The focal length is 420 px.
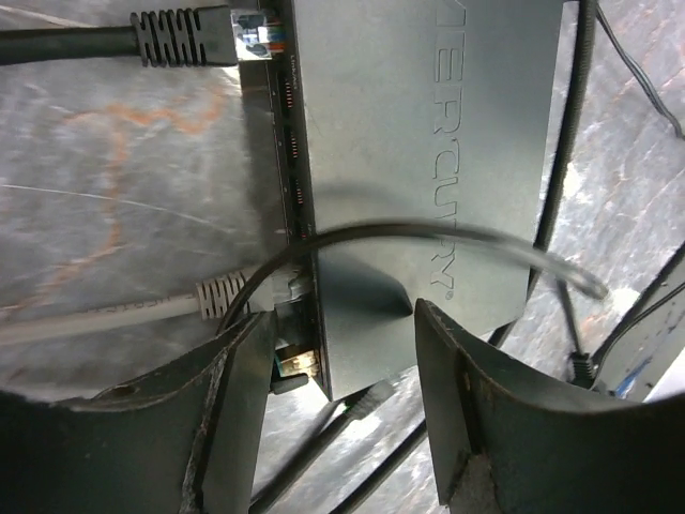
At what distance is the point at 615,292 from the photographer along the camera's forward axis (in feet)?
0.949

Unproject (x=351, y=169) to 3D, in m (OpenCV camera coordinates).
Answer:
(0.001, -0.026, 0.124)

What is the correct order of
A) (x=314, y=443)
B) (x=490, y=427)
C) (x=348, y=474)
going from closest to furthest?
(x=490, y=427)
(x=314, y=443)
(x=348, y=474)

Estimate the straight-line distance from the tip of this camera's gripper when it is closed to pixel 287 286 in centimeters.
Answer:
2.4

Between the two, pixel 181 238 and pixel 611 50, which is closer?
pixel 181 238

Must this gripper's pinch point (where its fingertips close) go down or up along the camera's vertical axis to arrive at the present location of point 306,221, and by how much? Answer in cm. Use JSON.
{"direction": "up", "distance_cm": 3.0}

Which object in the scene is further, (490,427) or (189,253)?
(189,253)

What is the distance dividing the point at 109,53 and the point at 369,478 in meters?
0.214

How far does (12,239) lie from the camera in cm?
10.7

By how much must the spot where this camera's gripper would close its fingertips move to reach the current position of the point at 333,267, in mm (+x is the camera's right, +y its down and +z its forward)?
(-3, -16, -17)

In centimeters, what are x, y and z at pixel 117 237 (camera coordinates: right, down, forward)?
(-6.6, -0.6, 11.9)

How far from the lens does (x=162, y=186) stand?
0.396 ft

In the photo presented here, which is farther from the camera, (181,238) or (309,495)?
(309,495)

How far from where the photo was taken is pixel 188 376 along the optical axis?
0.081 metres

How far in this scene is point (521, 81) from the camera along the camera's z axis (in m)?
0.144

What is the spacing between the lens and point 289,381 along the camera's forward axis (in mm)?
152

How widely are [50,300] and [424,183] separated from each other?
0.116m

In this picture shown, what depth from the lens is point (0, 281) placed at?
0.356 ft

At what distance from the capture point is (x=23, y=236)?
10.8cm

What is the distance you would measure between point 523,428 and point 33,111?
0.124m

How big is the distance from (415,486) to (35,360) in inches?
8.18

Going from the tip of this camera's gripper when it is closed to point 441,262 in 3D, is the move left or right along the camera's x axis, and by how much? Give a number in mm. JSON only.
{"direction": "right", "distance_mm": 36}

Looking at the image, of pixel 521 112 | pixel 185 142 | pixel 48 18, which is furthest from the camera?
pixel 521 112

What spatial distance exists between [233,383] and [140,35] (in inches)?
3.36

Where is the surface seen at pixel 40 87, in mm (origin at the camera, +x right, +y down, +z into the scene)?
(-74, -41, 99)

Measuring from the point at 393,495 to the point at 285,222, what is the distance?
0.179 metres

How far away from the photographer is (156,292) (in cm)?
13.0
